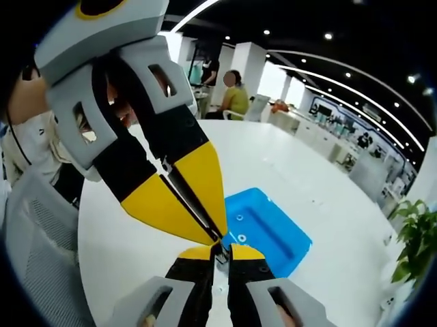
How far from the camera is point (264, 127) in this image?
0.941m

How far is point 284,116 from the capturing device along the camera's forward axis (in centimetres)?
256.9

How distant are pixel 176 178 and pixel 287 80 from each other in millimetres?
5835

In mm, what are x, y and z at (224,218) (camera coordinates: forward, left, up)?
(70, -2, -22)

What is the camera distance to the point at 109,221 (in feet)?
0.666

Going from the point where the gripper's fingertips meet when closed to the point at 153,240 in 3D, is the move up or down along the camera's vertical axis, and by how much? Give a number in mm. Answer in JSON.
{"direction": "down", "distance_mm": 51}

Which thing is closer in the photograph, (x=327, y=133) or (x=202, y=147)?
(x=202, y=147)

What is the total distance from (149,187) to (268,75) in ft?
16.881

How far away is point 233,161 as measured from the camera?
0.463m

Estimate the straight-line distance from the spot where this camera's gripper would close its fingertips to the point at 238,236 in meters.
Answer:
0.138

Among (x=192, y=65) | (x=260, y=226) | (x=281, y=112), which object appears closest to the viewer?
(x=260, y=226)

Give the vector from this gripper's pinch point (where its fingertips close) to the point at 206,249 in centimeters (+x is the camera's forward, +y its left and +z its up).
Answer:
(-3.9, 1.3, 1.1)

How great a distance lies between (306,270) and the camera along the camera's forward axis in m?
0.200

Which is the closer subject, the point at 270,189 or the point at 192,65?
the point at 270,189

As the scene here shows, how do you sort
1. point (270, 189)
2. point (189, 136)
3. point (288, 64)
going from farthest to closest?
point (288, 64), point (270, 189), point (189, 136)

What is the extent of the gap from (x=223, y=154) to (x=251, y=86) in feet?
12.633

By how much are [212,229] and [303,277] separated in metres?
0.260

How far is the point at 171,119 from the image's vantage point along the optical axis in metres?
0.058

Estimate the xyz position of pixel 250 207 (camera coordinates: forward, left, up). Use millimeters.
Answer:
(304, -65, -73)

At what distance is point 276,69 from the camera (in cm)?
370.5

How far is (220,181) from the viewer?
67 mm

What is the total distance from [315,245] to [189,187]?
0.341 m

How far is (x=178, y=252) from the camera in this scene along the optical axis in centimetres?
20.1

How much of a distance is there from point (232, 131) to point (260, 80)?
3.812 m

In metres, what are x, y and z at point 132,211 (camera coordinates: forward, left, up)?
(0.048, 0.034, -0.014)

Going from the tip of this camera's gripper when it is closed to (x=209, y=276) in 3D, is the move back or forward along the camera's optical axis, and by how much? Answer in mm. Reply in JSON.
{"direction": "back", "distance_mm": 64}
